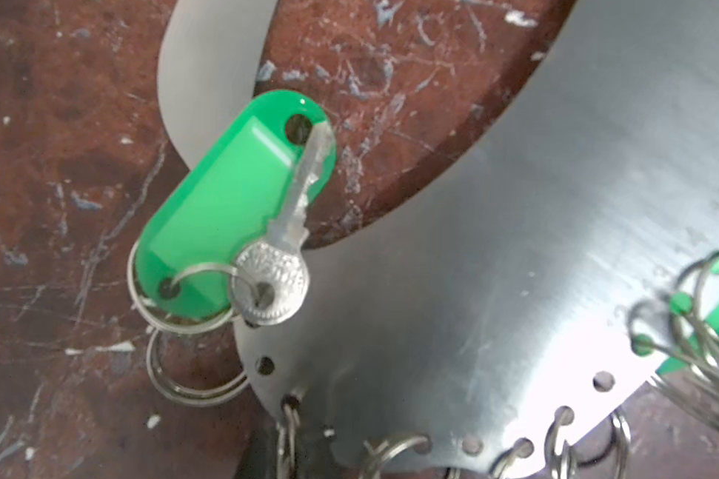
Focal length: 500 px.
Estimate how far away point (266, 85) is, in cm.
10.6
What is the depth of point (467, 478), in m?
0.108
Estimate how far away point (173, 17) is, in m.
0.106
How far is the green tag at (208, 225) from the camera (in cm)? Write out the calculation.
True span ≈ 4.8 cm
Opposite edges: (163, 309), (282, 90)
Apparent span = √((282 - 163)² + (309 - 90)²) = 249 px
Depth = focal length · true span / apparent span = 500 · 4.8 / 249 = 9.6 cm
